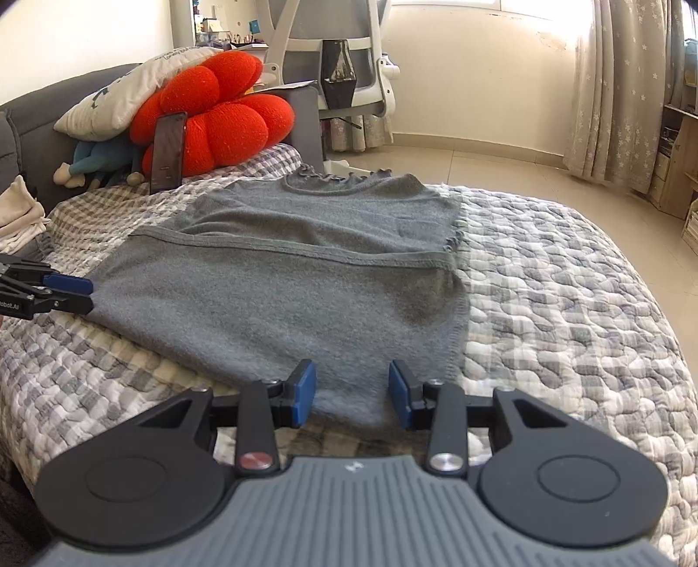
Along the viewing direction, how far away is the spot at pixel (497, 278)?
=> approx. 0.238m
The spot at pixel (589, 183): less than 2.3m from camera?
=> yes
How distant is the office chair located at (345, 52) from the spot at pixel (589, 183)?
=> approx. 1.682m
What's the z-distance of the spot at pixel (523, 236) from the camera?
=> approx. 0.291m
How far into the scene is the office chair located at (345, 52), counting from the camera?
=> approx. 0.898m
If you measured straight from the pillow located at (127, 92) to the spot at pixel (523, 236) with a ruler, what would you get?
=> approx. 0.790m
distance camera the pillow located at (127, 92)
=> approx. 0.484m
